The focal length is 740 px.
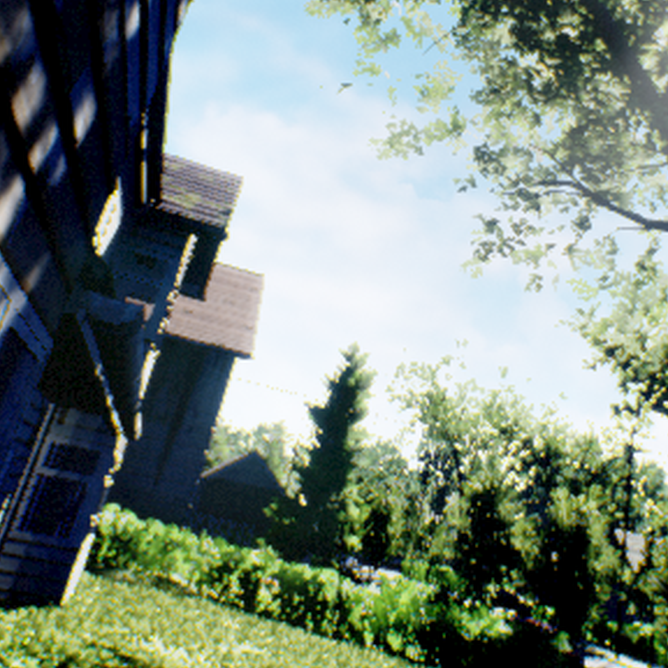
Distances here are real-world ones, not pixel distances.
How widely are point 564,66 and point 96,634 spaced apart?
42.5ft

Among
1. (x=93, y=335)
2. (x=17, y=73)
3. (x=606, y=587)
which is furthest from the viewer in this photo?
(x=606, y=587)

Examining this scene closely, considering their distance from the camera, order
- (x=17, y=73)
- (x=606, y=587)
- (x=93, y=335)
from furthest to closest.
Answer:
(x=606, y=587) → (x=93, y=335) → (x=17, y=73)

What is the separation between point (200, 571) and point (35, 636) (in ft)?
42.5

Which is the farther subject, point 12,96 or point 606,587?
point 606,587

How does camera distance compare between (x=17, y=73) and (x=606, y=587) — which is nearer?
(x=17, y=73)

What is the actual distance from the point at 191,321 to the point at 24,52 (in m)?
26.9

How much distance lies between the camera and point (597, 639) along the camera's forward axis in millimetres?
47737

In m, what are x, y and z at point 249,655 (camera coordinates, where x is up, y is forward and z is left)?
(-5.36, 14.50, 1.31)

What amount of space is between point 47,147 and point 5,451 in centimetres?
159

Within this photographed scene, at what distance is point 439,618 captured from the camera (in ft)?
77.5

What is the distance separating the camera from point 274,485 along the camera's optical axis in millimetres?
55211

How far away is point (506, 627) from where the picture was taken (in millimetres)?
24015

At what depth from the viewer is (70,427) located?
1388 centimetres

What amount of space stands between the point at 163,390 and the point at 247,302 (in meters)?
5.49

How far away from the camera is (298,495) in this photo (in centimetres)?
4828

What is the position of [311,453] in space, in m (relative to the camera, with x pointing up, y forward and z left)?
(-6.91, 49.31, 0.98)

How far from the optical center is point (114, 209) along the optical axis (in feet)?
39.7

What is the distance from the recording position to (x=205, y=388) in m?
27.3

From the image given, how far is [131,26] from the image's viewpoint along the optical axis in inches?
106

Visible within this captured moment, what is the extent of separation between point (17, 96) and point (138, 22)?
117cm

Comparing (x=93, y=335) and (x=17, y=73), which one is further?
(x=93, y=335)

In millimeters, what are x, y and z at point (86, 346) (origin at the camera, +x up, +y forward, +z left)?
(-14, 4702, 1415)
